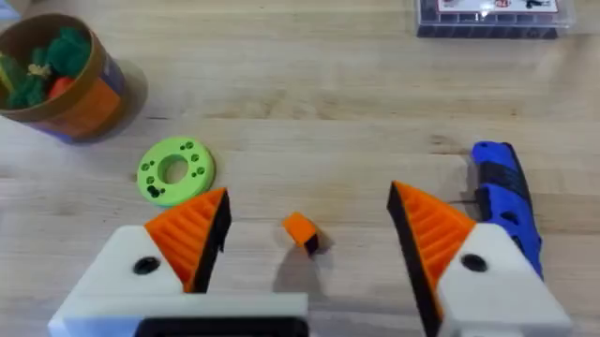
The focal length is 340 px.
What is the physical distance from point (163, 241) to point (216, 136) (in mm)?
325

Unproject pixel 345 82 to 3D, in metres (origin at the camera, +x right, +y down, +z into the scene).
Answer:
(0.055, -0.108, 0.460)

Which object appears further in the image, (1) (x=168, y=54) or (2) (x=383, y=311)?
(1) (x=168, y=54)

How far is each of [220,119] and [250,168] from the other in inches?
3.25

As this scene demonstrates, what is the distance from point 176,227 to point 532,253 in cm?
33.9

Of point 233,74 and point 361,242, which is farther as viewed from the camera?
point 233,74

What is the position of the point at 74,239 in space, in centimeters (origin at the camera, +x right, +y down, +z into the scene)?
(-27.2, 9.0, 40.6)

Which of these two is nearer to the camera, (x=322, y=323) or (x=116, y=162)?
(x=322, y=323)

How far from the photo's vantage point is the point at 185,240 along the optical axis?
0.133 m

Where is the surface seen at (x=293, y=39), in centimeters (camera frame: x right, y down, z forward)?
(-1.5, -17.8, 49.3)

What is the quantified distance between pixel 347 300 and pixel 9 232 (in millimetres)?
410

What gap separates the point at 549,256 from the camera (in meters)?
0.363

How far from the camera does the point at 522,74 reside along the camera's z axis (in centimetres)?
44.6

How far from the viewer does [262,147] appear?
0.433m

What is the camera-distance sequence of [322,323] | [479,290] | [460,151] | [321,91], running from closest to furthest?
[479,290] < [322,323] < [460,151] < [321,91]

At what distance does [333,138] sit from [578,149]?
290 millimetres

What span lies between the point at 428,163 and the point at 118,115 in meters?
0.401

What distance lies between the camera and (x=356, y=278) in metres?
0.369

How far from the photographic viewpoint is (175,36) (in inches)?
20.08

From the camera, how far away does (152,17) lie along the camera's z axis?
0.529 m

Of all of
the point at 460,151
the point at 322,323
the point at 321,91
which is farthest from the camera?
the point at 321,91

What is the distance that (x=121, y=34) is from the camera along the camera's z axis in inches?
20.47

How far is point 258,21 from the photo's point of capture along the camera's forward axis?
0.509 m
